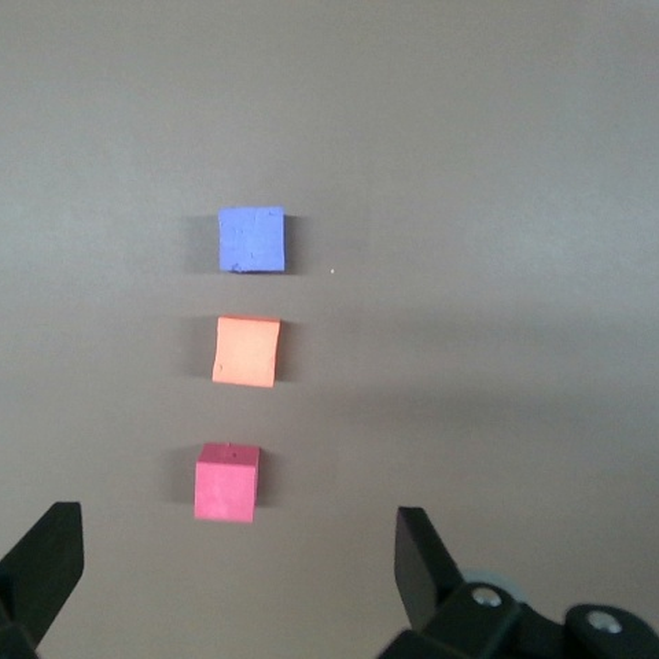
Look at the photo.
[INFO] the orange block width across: 0.06 m
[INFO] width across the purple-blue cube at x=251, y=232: 0.06 m
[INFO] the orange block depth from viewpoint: 0.52 m
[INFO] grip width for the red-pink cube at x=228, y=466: 0.06 m
